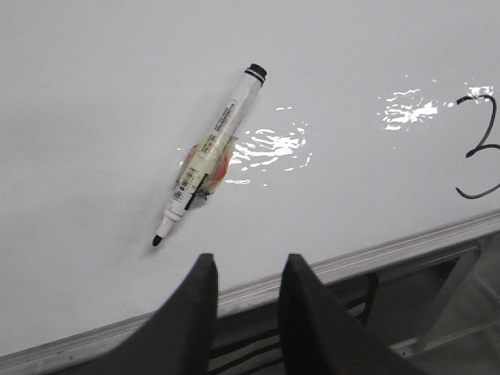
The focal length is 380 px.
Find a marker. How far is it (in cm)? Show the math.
Location: (201, 164)
Edge pixels: (153, 245), (260, 66)
Span in pixels = sqrt((260 - 153)^2 + (245 - 66)^2) = 209 px
True span: about 13.8 cm
Depth = focal length * true span / span in pixels = 380 * 13.8 / 209 = 25.1 cm
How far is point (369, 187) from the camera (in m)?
0.307
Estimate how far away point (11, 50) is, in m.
0.242
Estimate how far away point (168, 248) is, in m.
0.277
